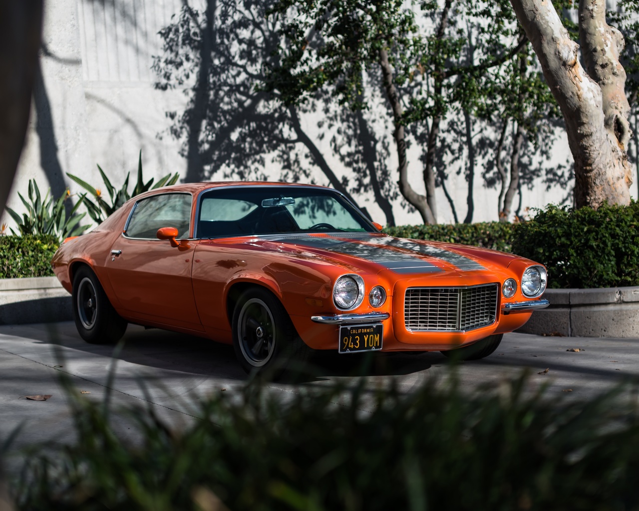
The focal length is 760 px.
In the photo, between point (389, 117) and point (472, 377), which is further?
point (389, 117)

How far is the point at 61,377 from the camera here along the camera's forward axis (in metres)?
2.08

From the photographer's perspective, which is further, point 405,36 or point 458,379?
point 405,36

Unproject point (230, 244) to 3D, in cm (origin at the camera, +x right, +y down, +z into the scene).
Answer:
(-68, -8, 584)

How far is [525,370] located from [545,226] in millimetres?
5949

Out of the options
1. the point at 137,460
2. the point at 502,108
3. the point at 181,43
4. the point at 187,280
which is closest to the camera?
the point at 137,460

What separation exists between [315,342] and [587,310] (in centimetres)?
343

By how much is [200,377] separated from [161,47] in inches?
366

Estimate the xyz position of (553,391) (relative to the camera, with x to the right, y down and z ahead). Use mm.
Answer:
(1529, 888, 4984)

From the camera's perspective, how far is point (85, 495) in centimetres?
186

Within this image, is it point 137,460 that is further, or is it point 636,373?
point 636,373

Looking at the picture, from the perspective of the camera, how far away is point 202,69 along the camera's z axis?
1380 cm

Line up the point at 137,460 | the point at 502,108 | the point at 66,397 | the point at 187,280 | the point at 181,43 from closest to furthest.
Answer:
the point at 137,460 → the point at 66,397 → the point at 187,280 → the point at 181,43 → the point at 502,108

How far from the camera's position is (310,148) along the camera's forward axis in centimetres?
1472

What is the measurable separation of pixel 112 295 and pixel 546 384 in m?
5.37

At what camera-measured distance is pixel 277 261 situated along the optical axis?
17.2 feet

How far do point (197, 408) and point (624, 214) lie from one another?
5146mm

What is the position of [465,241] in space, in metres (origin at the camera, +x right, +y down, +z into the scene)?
(2.15, -0.20, 11.26)

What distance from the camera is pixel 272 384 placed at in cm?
536

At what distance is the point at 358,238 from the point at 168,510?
467 centimetres

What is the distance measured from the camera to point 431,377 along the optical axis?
2.14 meters

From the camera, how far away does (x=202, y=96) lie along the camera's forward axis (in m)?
13.8

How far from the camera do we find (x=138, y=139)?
43.5 ft
